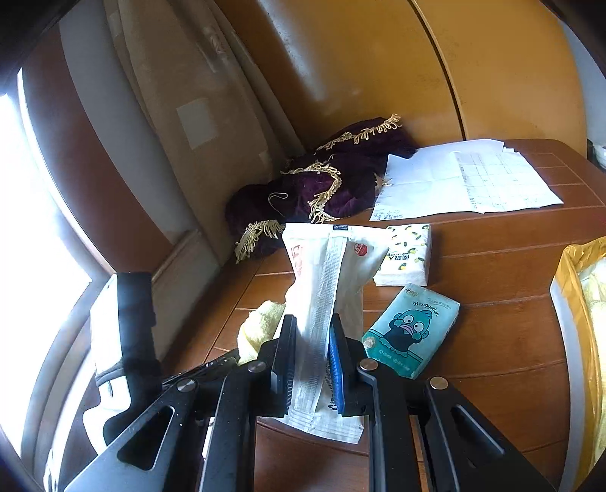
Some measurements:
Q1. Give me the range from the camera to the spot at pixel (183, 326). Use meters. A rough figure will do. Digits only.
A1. 0.33

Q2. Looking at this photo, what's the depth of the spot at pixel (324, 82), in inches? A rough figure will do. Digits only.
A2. 16

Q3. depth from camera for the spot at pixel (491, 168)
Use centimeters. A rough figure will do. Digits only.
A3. 28

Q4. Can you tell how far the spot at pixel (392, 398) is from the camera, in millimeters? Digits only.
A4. 60

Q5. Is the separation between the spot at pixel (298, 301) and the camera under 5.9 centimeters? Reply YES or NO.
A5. NO

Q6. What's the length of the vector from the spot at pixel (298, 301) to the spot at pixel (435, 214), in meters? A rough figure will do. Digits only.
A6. 0.24

